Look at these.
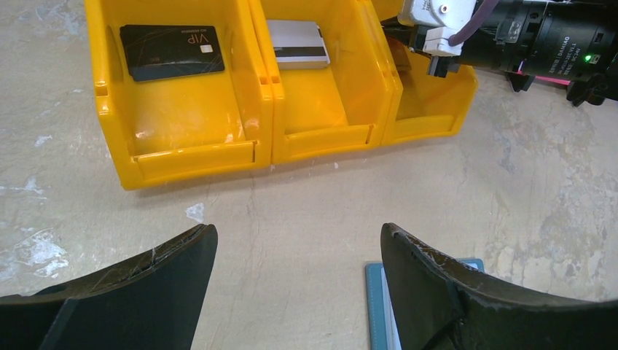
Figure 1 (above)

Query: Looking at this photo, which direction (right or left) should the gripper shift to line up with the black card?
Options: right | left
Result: left
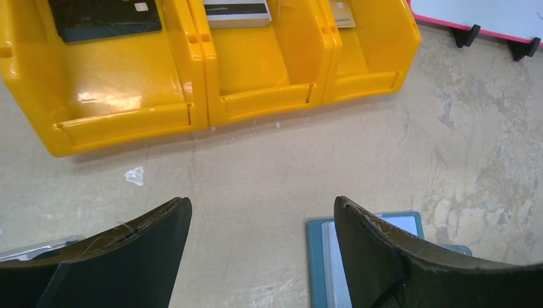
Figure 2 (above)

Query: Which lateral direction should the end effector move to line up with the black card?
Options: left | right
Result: left
